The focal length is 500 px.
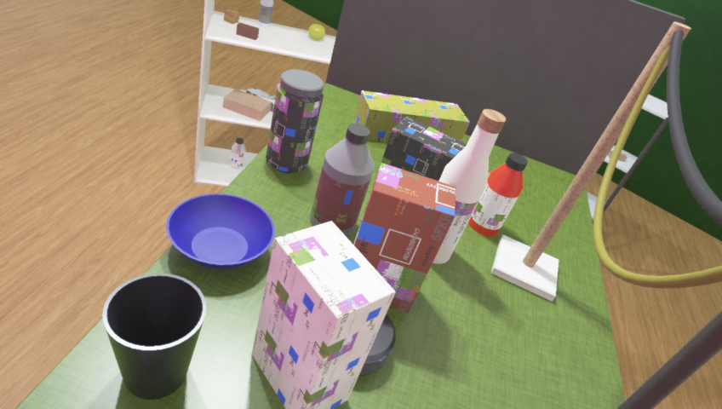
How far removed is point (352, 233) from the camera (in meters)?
0.728

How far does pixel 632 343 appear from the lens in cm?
189.0

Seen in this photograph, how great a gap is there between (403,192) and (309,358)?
20.8 cm

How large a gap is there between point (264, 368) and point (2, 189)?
1640 mm

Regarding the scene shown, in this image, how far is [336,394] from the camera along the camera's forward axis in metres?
0.488

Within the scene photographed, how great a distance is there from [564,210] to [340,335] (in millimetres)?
418

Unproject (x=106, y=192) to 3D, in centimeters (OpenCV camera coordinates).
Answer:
(-92.8, -4.5, 180.6)

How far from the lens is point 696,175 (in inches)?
13.44

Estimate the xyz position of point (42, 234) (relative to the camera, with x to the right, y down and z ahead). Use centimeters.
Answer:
(-101.7, 9.7, 158.7)

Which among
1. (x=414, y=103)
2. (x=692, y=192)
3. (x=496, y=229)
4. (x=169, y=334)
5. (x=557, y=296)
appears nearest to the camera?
(x=692, y=192)

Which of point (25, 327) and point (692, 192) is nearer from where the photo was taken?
point (692, 192)

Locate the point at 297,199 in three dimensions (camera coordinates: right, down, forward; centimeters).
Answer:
(-9.7, -0.7, 75.7)

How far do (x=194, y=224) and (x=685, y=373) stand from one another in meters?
0.550

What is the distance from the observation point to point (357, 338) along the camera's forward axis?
0.430m

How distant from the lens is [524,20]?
3.153 ft

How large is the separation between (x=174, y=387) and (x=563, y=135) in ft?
2.977

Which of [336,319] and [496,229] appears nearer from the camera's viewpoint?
[336,319]

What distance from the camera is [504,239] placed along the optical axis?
0.787 meters

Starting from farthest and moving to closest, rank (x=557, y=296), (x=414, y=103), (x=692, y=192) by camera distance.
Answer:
(x=414, y=103) → (x=557, y=296) → (x=692, y=192)

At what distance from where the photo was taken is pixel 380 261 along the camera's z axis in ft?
1.939

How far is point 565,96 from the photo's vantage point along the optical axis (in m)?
1.018

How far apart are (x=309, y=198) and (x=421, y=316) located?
0.256 meters
